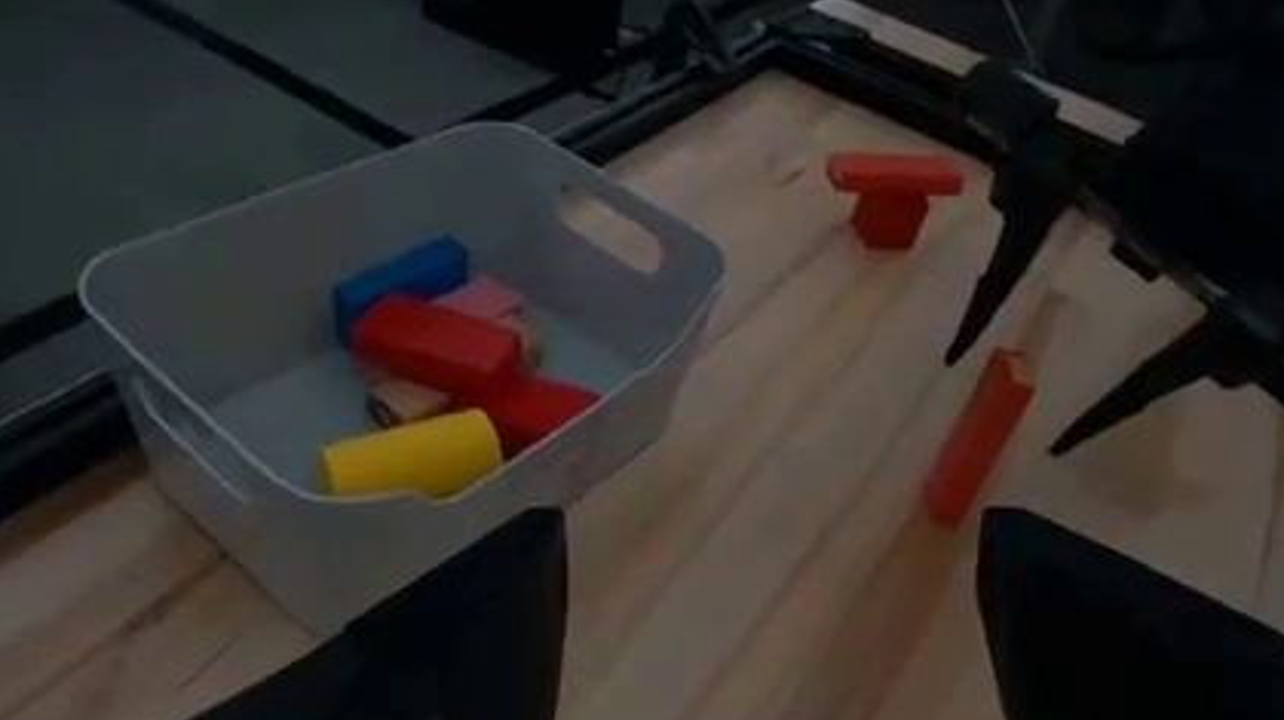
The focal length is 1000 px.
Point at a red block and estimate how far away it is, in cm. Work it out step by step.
Position in the image: (448, 350)
Opposite edges: (357, 324), (521, 374)
Apparent size = √((521 - 357)² + (374 - 324)²) = 171 px
Actual size ≈ 6.8 cm
Distance = focal length × actual size / apparent size = 1000 × 6.8 / 171 = 39.8 cm
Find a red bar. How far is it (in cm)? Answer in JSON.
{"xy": [1000, 399], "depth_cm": 37.6}
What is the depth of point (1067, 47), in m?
2.879
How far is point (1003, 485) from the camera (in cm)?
44.1
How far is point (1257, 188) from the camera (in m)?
0.306
